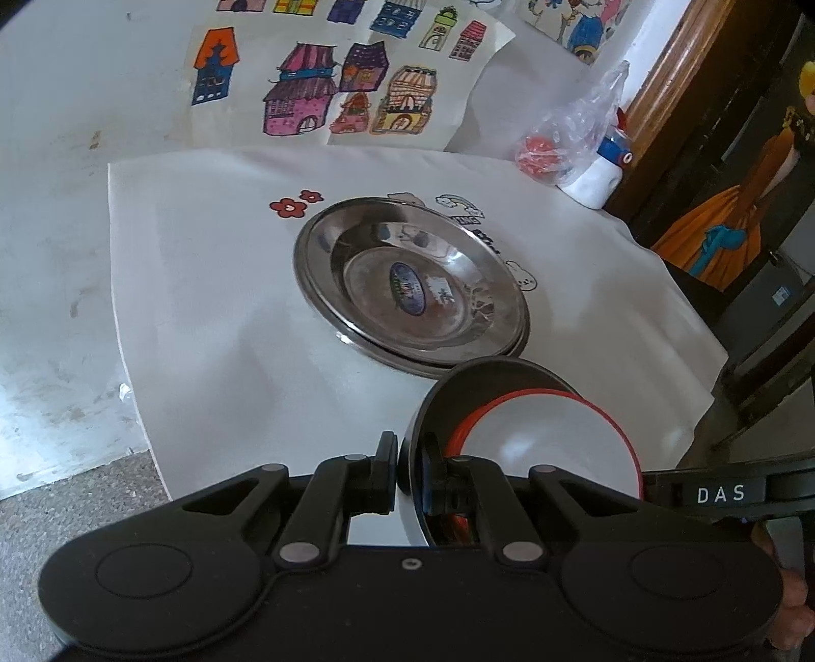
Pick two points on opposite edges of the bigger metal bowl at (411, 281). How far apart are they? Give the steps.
Physical span ≈ 16.0 cm
Opposite edges: (302, 229), (524, 335)
Span in the image = √((524 - 302)² + (335 - 229)²) = 246 px
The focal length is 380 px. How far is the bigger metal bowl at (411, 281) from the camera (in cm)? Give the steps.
Depth = focal length · physical span / span in the image = 380 · 16.0 / 246 = 24.7 cm
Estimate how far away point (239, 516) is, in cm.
6.7
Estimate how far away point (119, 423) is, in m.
0.543
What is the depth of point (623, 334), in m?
0.365
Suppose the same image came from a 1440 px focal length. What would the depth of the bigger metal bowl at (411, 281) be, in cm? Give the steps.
Depth = focal length · physical span / span in the image = 1440 · 16.0 / 246 = 93.7 cm
